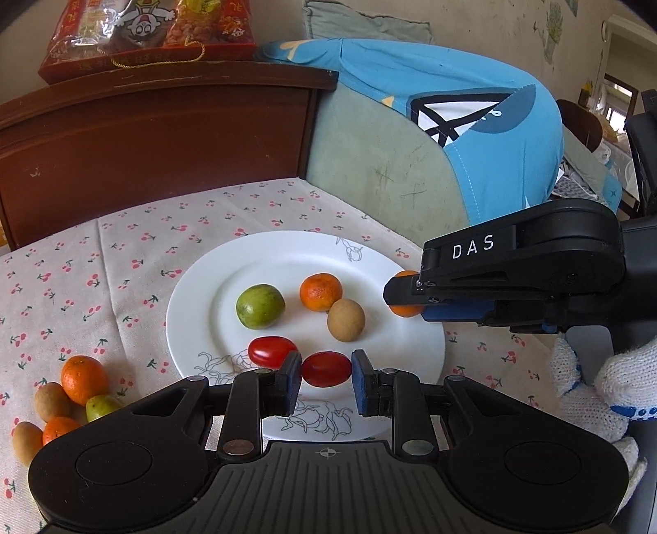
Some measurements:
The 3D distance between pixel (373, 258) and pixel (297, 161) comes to 233 mm.
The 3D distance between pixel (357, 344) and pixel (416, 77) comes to 268 mm.
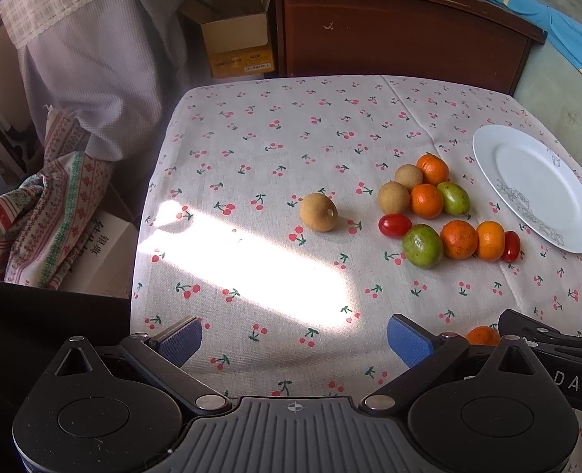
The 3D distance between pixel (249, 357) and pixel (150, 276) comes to 98 mm.
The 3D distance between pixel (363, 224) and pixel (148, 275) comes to 173 mm.
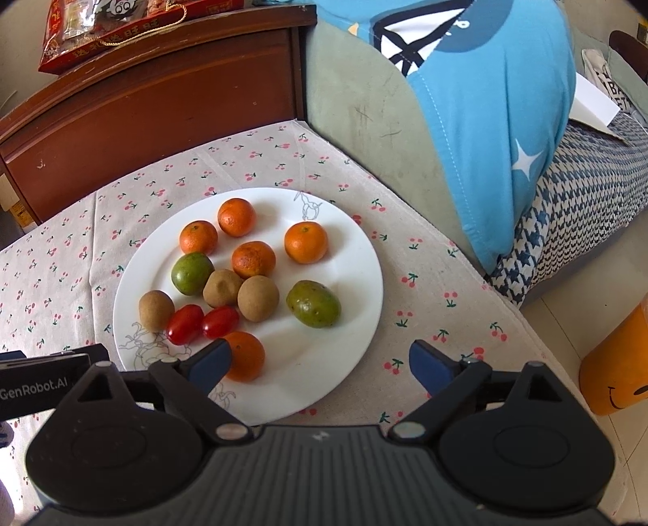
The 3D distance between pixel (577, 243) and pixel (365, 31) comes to 442 mm.
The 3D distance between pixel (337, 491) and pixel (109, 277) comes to 268 mm.
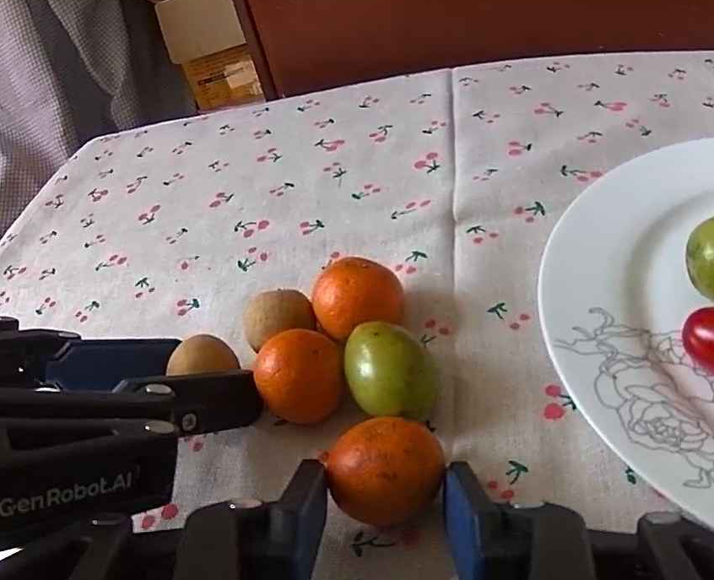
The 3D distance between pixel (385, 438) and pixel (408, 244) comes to 128 mm.
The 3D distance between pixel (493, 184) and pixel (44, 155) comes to 465 mm.
